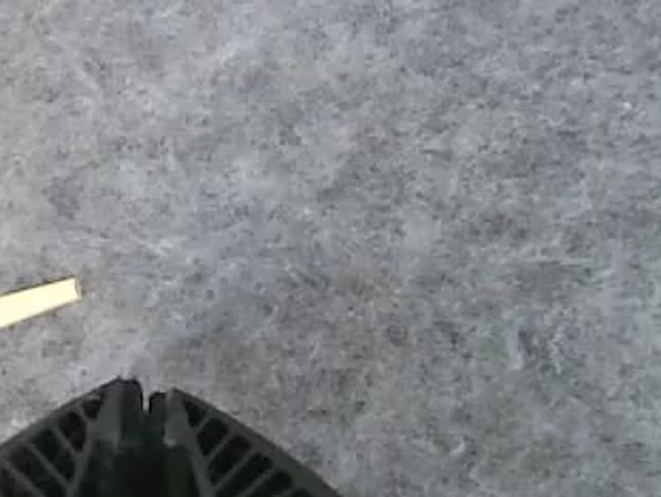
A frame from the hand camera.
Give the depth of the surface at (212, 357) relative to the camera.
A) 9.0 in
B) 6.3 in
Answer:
B
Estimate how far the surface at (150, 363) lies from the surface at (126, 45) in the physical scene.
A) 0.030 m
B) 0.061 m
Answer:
B
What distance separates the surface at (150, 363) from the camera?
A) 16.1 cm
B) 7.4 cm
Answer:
A
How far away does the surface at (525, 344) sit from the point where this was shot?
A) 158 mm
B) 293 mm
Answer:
A
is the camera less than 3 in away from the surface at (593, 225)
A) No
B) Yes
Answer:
A
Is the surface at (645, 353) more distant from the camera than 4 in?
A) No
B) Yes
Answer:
B
